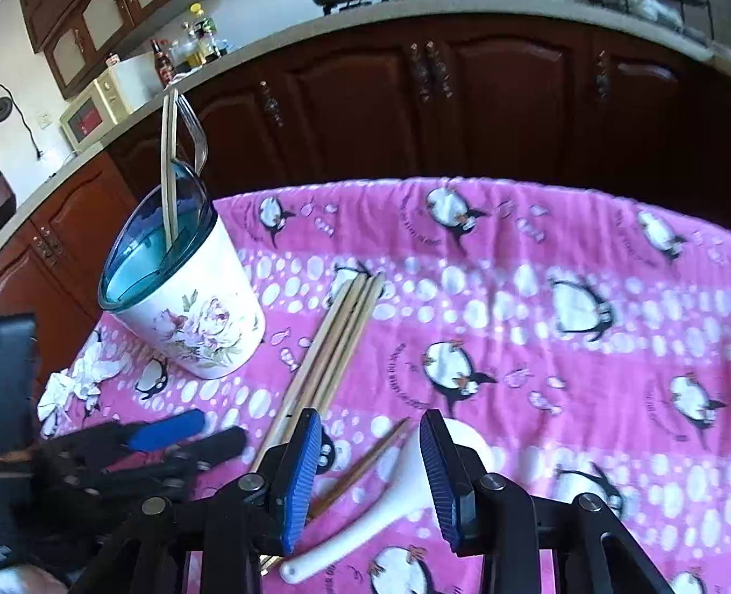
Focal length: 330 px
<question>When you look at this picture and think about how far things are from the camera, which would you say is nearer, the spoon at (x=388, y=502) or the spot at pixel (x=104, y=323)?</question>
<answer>the spoon at (x=388, y=502)</answer>
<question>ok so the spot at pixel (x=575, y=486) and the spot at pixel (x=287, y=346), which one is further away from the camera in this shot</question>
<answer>the spot at pixel (x=287, y=346)</answer>
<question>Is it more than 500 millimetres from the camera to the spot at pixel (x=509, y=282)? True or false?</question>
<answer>false</answer>
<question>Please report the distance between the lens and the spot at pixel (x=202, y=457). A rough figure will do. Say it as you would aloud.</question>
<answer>one hundred thirty-nine millimetres</answer>
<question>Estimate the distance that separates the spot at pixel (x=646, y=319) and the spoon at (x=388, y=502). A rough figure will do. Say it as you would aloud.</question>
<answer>two hundred twenty-eight millimetres</answer>
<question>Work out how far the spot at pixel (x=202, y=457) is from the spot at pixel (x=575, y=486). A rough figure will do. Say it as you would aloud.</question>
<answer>two hundred four millimetres</answer>
